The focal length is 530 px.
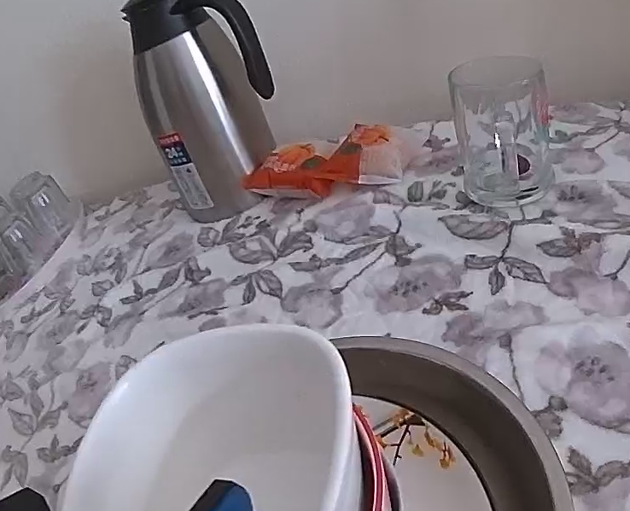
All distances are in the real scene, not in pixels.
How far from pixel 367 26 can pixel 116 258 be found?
1.327ft

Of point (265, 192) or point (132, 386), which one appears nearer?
point (132, 386)

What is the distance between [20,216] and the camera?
0.682 metres

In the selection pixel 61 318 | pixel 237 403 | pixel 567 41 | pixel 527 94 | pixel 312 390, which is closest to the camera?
pixel 312 390

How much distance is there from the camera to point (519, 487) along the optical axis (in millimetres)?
187

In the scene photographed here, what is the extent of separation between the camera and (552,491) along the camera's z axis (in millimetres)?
176

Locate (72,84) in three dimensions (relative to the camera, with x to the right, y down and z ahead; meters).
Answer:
(-0.380, -0.262, 0.707)

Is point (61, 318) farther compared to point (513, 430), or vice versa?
point (61, 318)

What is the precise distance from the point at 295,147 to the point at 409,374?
1.182 ft

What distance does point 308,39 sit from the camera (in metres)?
0.606

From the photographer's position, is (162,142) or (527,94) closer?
(527,94)

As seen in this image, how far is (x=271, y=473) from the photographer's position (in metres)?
0.203

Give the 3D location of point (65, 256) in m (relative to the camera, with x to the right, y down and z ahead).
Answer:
(-0.369, -0.011, 0.707)

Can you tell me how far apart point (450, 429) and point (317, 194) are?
0.339 metres

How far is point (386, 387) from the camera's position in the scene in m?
0.263

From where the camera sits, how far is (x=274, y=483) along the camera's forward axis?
200 mm

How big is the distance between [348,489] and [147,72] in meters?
0.501

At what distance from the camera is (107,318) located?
20.72 inches

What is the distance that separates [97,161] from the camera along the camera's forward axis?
77.8 centimetres

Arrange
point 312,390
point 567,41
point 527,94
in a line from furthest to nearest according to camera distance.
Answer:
point 567,41 → point 527,94 → point 312,390

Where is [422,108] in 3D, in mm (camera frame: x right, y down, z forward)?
(124, -184, 625)

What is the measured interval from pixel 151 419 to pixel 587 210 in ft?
1.188

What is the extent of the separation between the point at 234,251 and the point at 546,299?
0.296 metres
